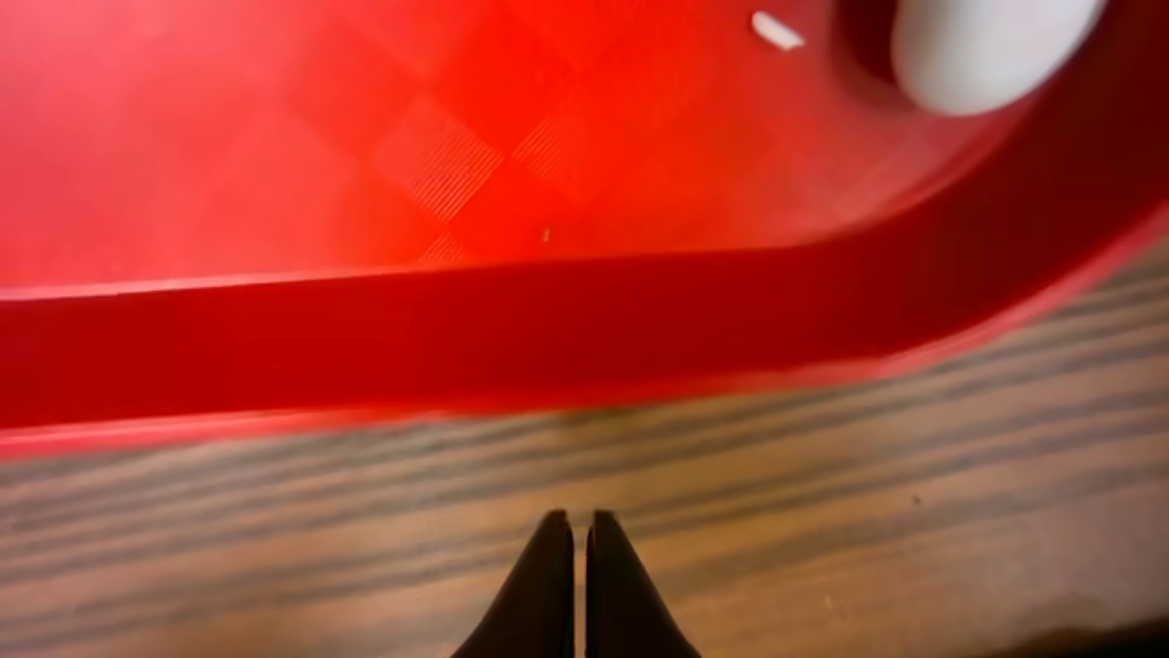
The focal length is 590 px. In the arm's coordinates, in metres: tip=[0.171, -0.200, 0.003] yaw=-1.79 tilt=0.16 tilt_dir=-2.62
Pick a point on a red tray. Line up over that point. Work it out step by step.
Red tray: pixel (375, 209)
Spot straight below the gripper: (570, 459)
Error right in the image ≈ -0.026 m
Error up in the image ≈ 0.052 m
Image right, in the arm's axes = (cos(yaw), sin(yaw)) = (cos(-1.79), sin(-1.79)) = (-0.217, -0.976)
Image up, in the arm's axes = (-sin(yaw), cos(yaw)) = (0.976, -0.217)
Move = error right · image right + error up · image up = -0.026 · (-0.217, -0.976) + 0.052 · (0.976, -0.217) = (0.056, 0.014) m
New position = tip + move = (0.171, -0.200) + (0.056, 0.014) = (0.227, -0.186) m
Length of the move = √(0.056² + 0.014²) = 0.058 m
Lined up already (within 0.02 m)? 0.058 ≥ 0.02, so no
